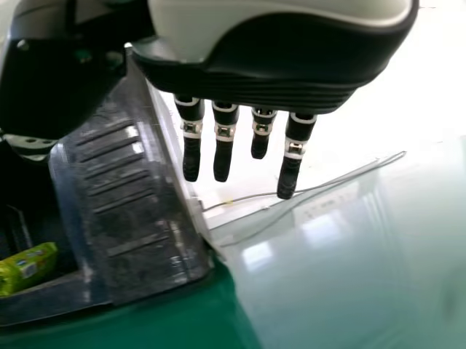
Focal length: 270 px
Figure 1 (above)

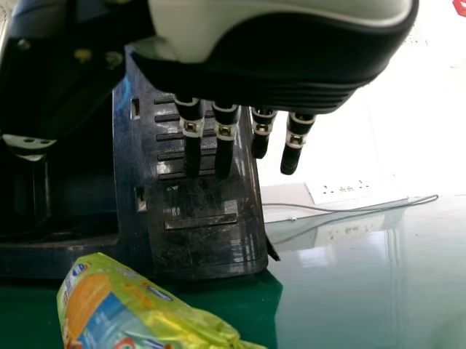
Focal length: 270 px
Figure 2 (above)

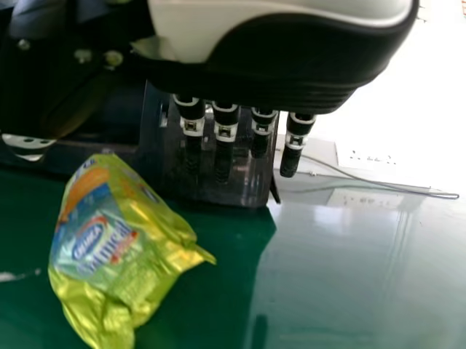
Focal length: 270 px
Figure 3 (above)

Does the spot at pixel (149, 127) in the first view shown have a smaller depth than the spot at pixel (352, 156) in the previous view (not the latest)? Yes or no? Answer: Yes
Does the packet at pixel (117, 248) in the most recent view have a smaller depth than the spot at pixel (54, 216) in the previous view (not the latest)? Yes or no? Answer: Yes
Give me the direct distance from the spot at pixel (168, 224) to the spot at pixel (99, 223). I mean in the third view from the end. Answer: Around 7.0 cm
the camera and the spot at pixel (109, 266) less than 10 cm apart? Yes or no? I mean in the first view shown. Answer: No
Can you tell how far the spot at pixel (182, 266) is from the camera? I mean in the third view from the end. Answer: Around 23.4 cm
